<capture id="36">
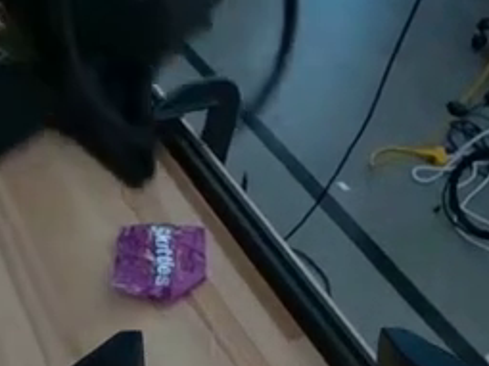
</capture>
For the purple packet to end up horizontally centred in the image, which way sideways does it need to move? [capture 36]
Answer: right
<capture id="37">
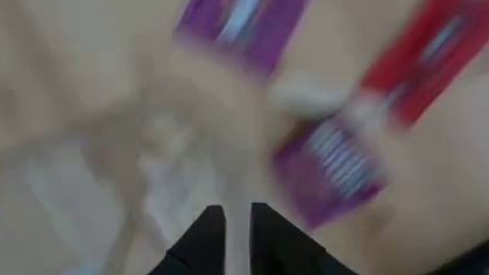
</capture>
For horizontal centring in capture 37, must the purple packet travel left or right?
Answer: left
